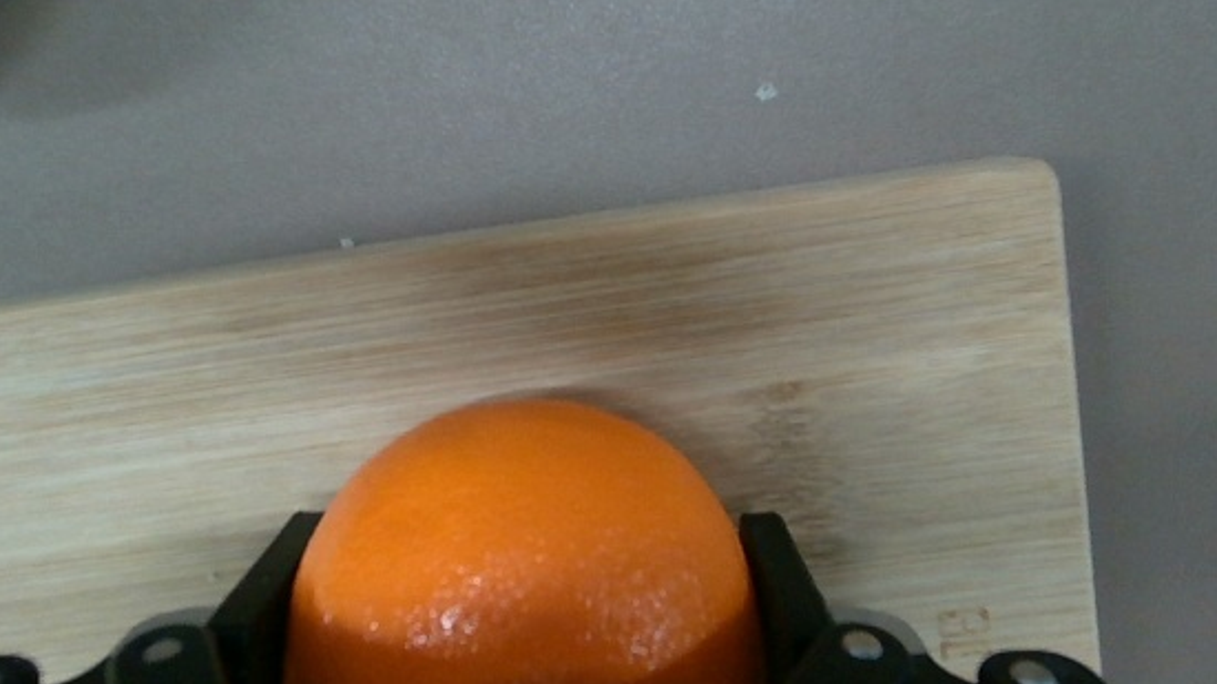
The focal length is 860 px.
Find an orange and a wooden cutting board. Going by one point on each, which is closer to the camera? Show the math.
Orange: pixel (527, 574), depth ~ 11.7 cm
Wooden cutting board: pixel (853, 344), depth ~ 16.0 cm
Comparison: 11.7 < 16.0
Answer: orange
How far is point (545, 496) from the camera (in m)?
0.124
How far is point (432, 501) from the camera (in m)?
0.125
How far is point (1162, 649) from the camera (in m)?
0.180
